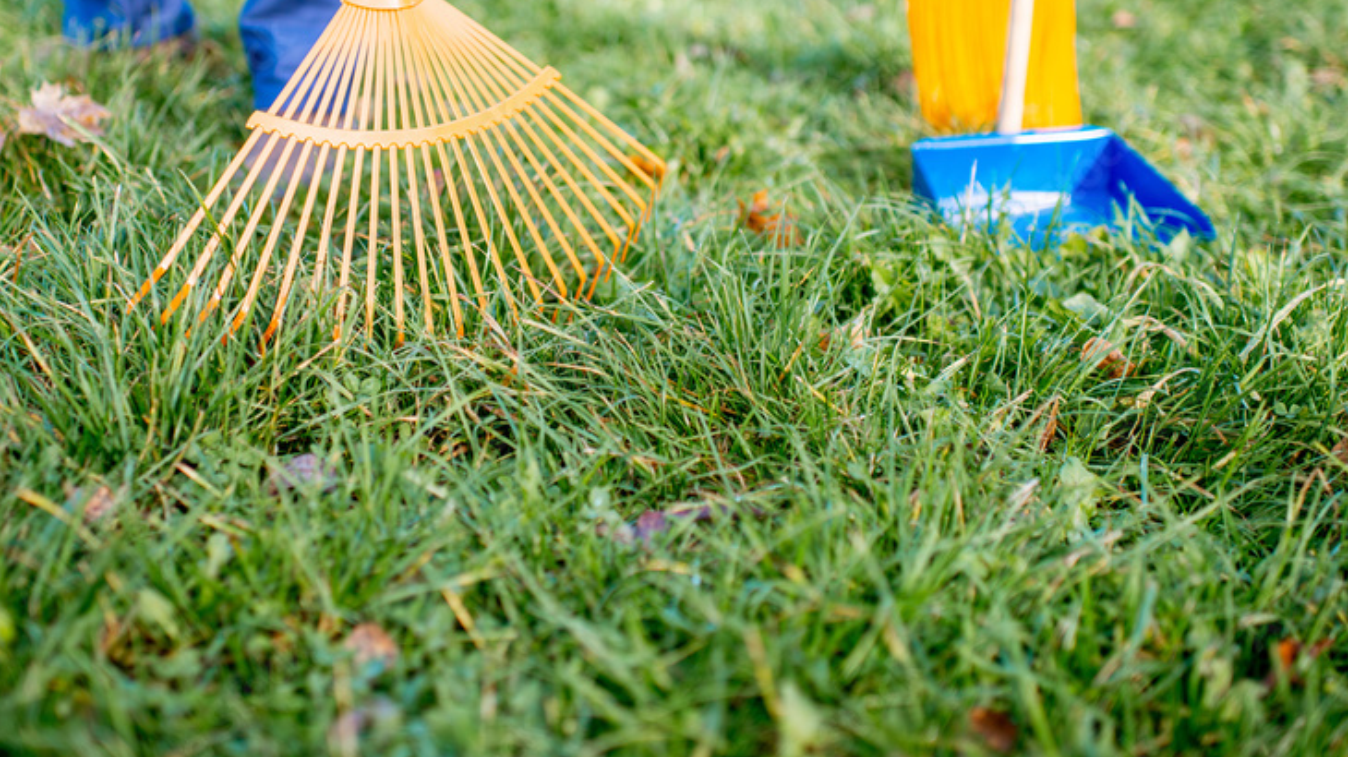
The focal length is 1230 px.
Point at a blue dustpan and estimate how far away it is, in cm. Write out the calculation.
Position in the image: (1053, 183)
Opposite edges: (913, 165), (1212, 224)
Apparent size = √((1212 − 913)² + (224 − 165)²) = 305 px
Real size ≈ 32.9 cm
Distance = focal length × real size ÷ apparent size = 1230 × 32.9 ÷ 305 = 132.7 cm
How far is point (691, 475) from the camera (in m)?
1.012
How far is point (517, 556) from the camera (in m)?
0.905
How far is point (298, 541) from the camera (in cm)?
87.9
